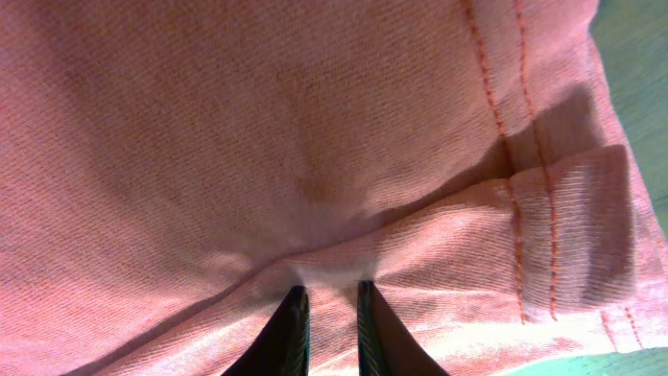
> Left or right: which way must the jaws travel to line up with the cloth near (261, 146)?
left
